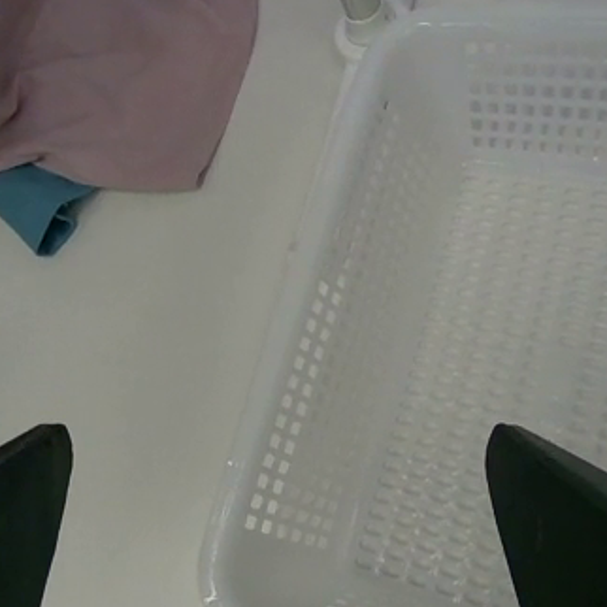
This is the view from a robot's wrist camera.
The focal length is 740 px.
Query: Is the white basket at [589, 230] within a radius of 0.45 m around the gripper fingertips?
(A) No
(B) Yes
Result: B
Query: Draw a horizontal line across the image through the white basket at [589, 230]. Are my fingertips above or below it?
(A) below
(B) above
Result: A
